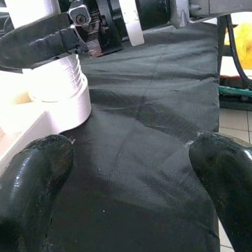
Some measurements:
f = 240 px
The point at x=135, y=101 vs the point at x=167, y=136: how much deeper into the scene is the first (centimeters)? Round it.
The front-to-back separation from the point at x=167, y=136 back to the point at x=135, y=101 is 4 centimeters.
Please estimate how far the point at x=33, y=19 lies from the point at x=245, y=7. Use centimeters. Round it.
The distance separating the point at x=33, y=19 and the point at x=245, y=7 is roughly 14 centimeters.
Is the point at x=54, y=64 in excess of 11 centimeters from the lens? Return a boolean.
true
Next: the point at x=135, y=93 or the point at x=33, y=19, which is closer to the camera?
Comparing the point at x=135, y=93 with the point at x=33, y=19, the nearer to the camera is the point at x=33, y=19.
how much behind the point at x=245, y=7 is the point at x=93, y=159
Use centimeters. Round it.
Behind the point at x=245, y=7, at a greater camera distance, sits the point at x=93, y=159, by 6 centimeters.
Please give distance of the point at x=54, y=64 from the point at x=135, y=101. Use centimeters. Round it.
The real-world distance between the point at x=54, y=64 and the point at x=135, y=101 is approximately 11 centimeters.
